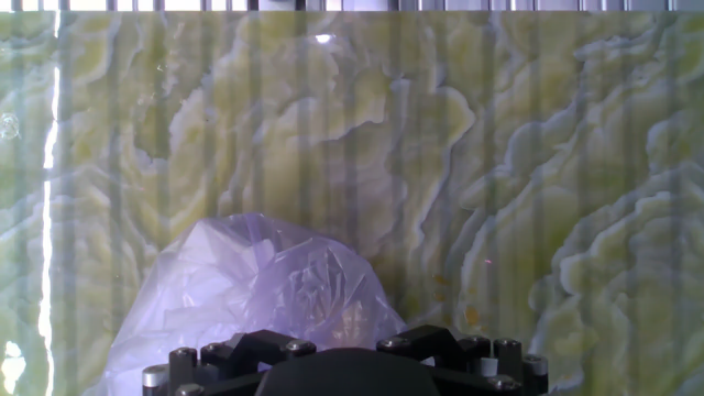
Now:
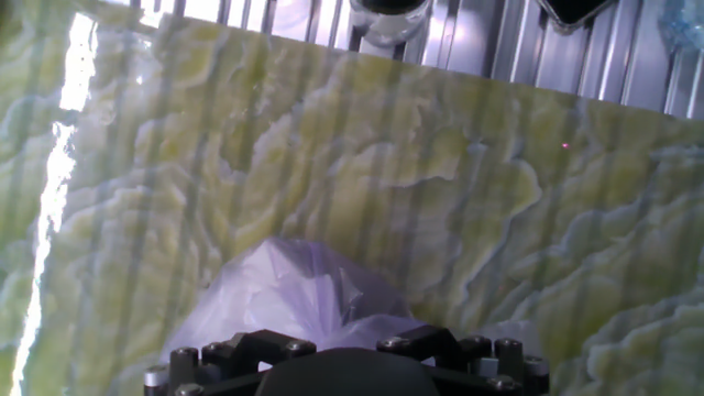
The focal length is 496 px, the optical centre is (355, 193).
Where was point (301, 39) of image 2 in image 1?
[197, 8]
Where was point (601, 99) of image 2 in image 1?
[513, 9]
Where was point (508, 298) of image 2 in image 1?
[465, 230]
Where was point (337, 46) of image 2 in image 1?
[235, 9]
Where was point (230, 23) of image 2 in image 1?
[120, 8]
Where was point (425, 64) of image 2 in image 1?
[329, 9]
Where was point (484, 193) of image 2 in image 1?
[417, 127]
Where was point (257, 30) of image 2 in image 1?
[150, 9]
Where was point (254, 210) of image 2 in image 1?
[184, 196]
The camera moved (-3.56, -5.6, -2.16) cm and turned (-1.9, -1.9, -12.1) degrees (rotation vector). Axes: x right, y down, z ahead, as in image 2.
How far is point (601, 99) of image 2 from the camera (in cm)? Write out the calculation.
Match in image 1: (513, 9)
Lens distortion: small
Without the rotation = (513, 9) rotated by (1.9, 1.9, 12.1) degrees = (571, 28)
Disparity in y = 28 - 99 = -71 px
Pixels from centre = 28 - 193 = -165 px
Depth = (focal length × move down - pixels from centre × move ahead) / disparity = (496 × (-5.6) - (-165) × (-2.16)) / (-71) = (-2777.6 - 356.4) / (-71) = -3134 / (-71) = 44.1 cm
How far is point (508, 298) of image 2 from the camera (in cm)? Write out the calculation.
Match in image 1: (465, 230)
Lens distortion: small
Without the rotation = (465, 230) rotated by (1.9, 1.9, 12.1) degrees = (473, 238)
Disparity in y = 238 - 298 = -60 px
Pixels from centre = 238 - 193 = 45 px
Depth = (focal length × move down - pixels from centre × move ahead) / disparity = (496 × (-5.6) - 45 × (-2.16)) / (-60) = (-2777.6 - (-97.2)) / (-60) = -2680.4 / (-60) = 44.7 cm
